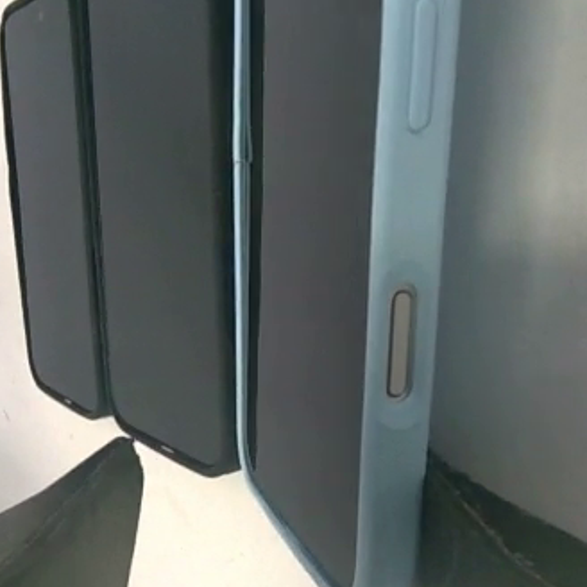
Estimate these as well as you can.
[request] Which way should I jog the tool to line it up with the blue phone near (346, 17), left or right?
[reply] right
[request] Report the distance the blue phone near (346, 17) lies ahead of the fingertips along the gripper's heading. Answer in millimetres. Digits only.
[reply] 33
